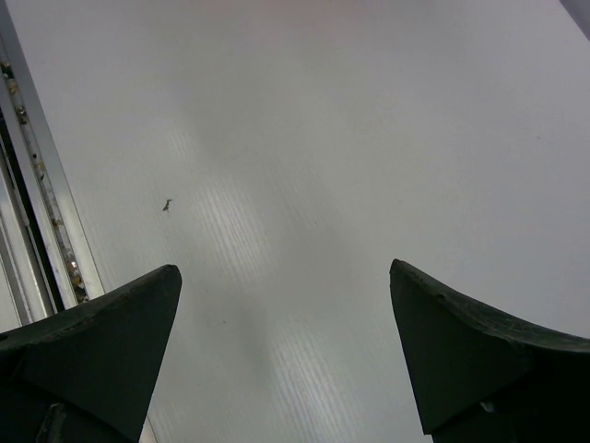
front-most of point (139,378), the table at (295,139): point (139,378)
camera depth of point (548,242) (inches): 15.5
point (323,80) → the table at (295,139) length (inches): 3.3
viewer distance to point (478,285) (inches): 14.1
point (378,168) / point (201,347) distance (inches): 9.5
